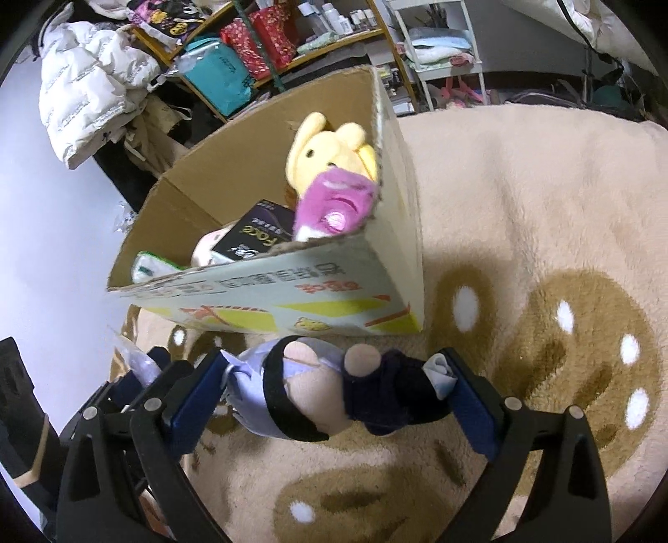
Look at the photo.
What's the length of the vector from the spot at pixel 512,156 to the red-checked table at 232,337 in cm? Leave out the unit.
Not visible
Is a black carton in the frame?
Yes
